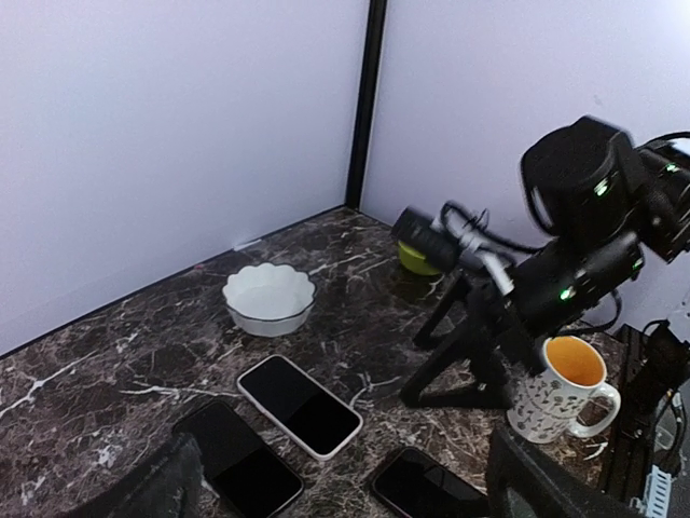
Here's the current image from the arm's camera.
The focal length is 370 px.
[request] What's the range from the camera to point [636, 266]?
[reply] roughly 196 millimetres
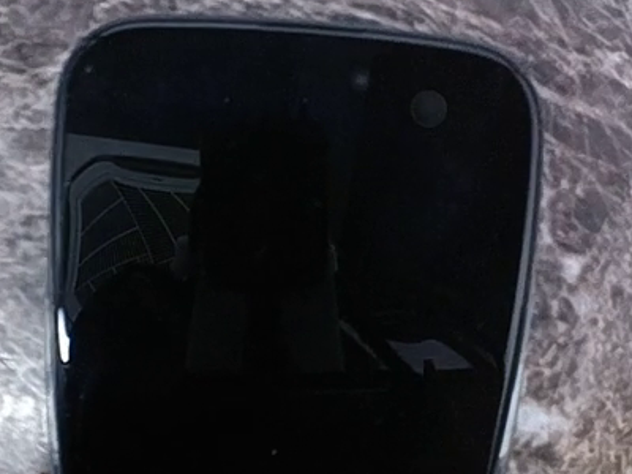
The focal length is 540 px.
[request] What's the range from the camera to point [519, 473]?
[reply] roughly 97 millimetres
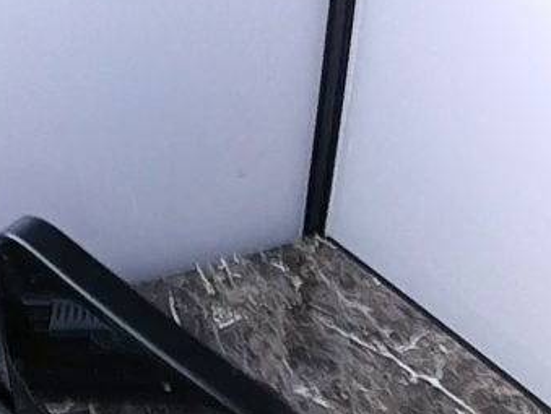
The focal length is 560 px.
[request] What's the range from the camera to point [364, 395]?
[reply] roughly 621 millimetres
